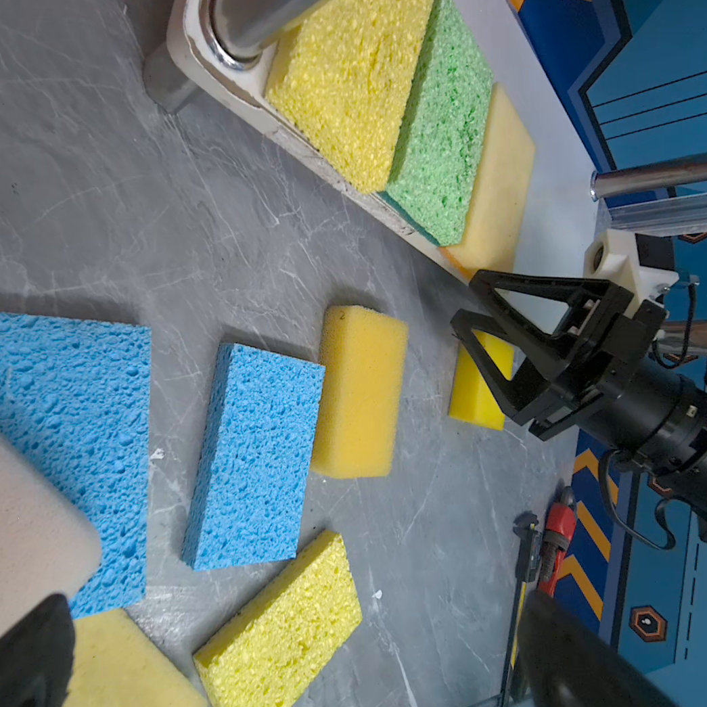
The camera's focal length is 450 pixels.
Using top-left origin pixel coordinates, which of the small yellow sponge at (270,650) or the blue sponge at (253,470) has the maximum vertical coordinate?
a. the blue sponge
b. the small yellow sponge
b.
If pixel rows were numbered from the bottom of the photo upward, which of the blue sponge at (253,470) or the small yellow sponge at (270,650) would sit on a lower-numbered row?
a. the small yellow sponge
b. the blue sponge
a.
